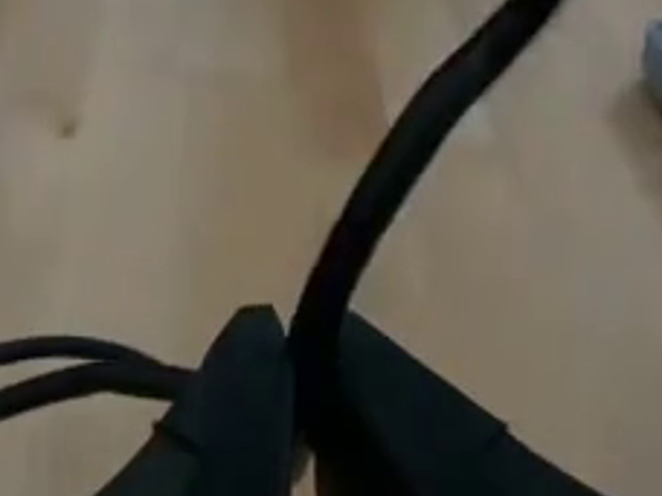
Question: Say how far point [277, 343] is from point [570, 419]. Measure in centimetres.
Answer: 23.1 cm

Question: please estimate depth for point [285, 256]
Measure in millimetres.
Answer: 333 mm

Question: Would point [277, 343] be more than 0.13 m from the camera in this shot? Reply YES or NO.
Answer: NO

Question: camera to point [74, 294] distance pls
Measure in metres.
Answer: 0.301 m

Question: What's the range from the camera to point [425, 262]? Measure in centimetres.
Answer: 34.4 cm

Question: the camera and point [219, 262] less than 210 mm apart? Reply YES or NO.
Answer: NO

